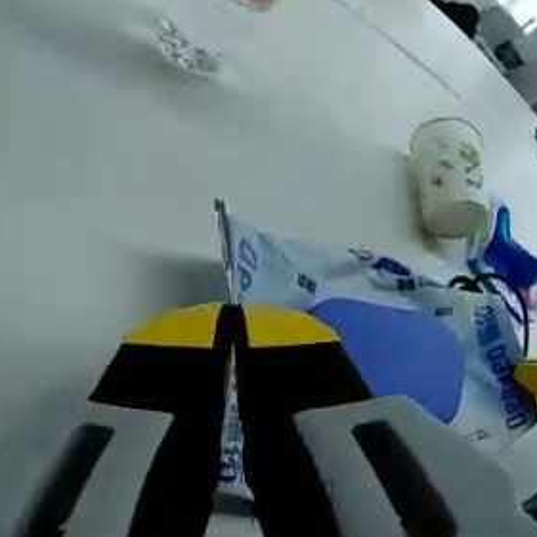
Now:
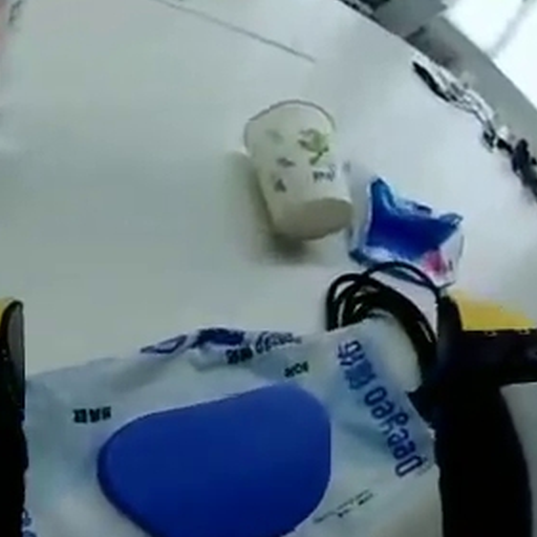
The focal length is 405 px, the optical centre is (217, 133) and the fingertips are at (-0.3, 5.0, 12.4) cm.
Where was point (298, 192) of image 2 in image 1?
[451, 191]
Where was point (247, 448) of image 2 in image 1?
[405, 355]
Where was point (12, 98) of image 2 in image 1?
[243, 44]
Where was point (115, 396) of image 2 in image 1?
[321, 277]
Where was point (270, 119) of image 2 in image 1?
[437, 128]
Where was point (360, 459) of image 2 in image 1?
[479, 403]
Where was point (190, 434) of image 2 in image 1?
[370, 327]
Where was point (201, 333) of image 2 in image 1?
[380, 259]
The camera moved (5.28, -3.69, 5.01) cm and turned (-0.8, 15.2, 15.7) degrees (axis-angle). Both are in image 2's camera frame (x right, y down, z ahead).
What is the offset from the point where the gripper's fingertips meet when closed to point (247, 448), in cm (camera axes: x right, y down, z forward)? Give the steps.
Same point in image 1: (405, 355)
Lens distortion: too large to triangulate
Depth ≈ 13.5 cm
Right of the camera ≈ 1.3 cm
Down from the camera ≈ 13.5 cm
Offset = (right, down, depth) − fingertips = (1.3, 13.5, 13.5) − (-0.3, 5.0, 12.4) = (1.6, 8.5, 1.1) cm
Is that point where the fingertips would close? no
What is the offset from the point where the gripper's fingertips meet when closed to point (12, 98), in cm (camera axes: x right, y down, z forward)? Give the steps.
Same point in image 1: (243, 44)
Lens distortion: too large to triangulate
Depth ≈ 23.8 cm
Right of the camera ≈ -13.3 cm
Down from the camera ≈ -2.3 cm
Offset = (right, down, depth) − fingertips = (-13.3, -2.3, 23.8) − (-0.3, 5.0, 12.4) = (-13.0, -7.3, 11.4) cm
Is that point where the fingertips would close? no
